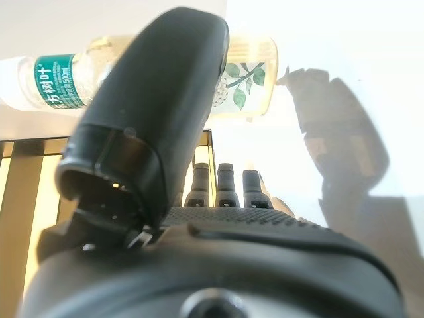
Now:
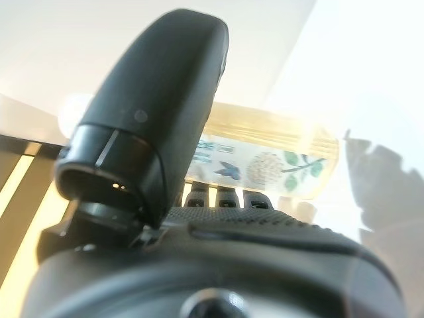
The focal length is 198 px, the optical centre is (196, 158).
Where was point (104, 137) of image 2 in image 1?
on the gripper
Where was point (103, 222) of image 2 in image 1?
on the gripper
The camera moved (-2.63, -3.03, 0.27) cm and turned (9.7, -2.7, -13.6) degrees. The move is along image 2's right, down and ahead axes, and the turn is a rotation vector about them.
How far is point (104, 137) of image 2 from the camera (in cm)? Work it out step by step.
Same point in image 1: it moves with the camera, so can't triangulate
Estimated depth: about 5.1 cm
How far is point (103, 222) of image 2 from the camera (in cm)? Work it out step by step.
Same point in image 1: it moves with the camera, so can't triangulate
Estimated depth: about 5.2 cm
